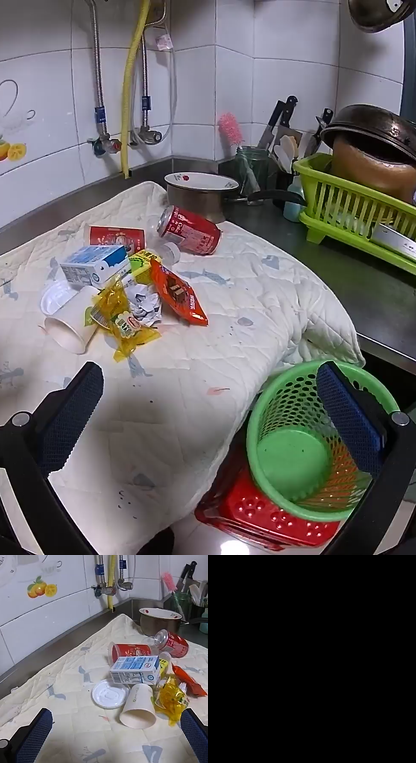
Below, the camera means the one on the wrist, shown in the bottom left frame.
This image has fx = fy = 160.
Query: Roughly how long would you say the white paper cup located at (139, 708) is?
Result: 3.9 in
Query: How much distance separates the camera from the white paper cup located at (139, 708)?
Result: 11.5 in
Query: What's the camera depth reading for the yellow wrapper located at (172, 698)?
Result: 12.1 in
